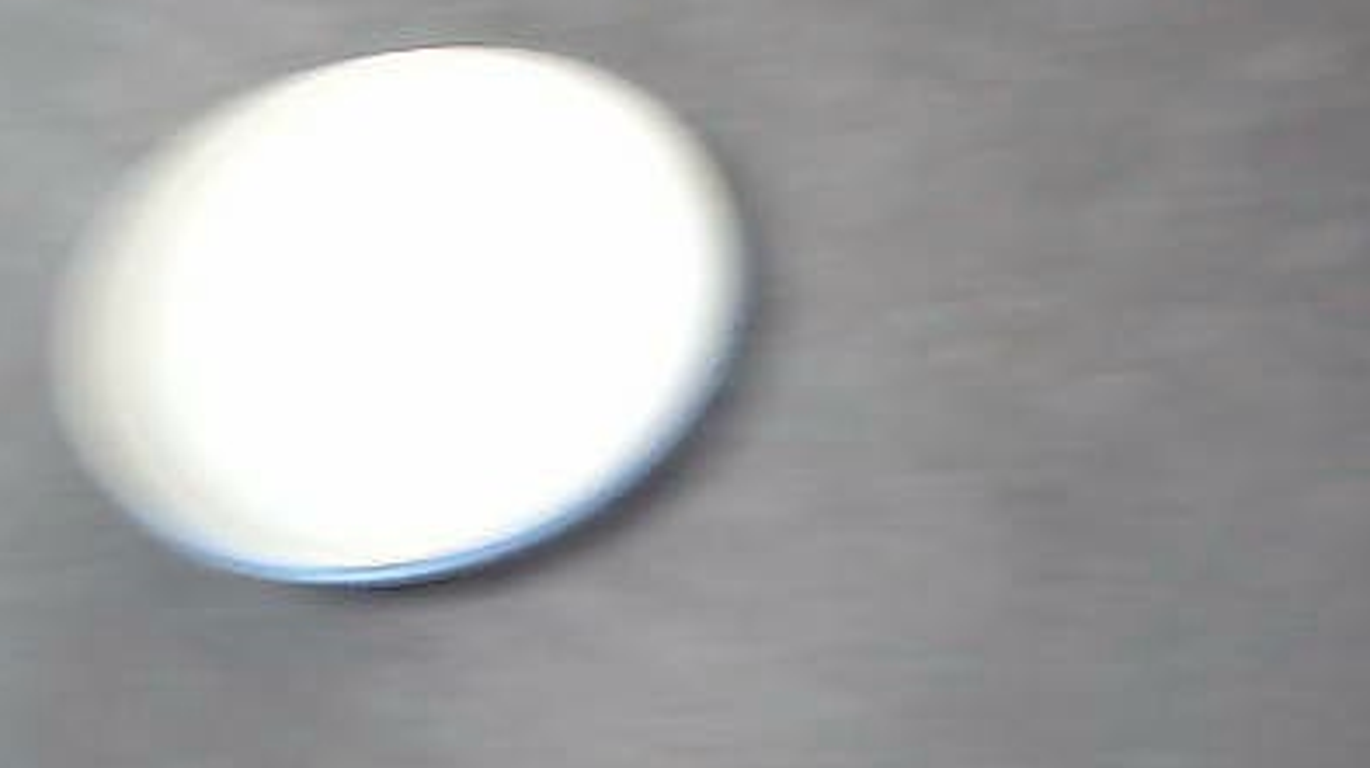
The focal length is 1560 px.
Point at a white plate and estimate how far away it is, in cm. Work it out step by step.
Location: (398, 307)
Endpoints: (57, 317), (742, 317)
Apparent span = 742 − 57 = 685 px
Real span ≈ 24.6 cm
Distance = focal length × real span / apparent span = 1560 × 24.6 / 685 = 56.0 cm
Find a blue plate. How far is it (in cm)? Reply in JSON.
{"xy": [571, 516], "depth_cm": 46.2}
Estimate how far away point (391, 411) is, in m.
0.494
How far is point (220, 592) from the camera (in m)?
0.489
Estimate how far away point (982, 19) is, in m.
0.546
